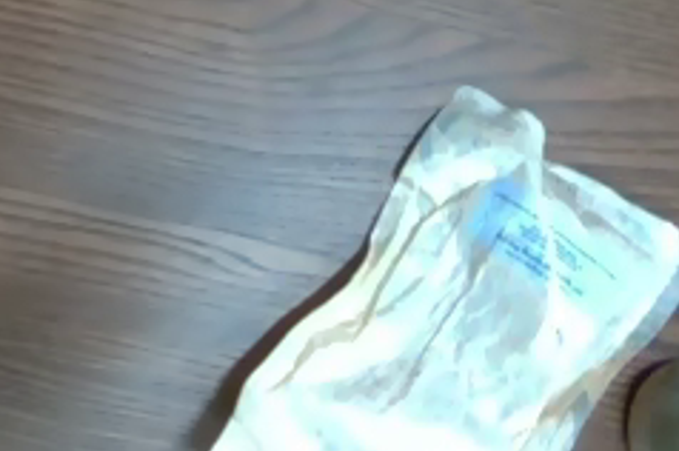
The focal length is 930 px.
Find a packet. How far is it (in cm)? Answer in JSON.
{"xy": [420, 398], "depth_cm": 41.4}
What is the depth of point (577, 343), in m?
0.416
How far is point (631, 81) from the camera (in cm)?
47.9
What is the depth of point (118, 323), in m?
0.425
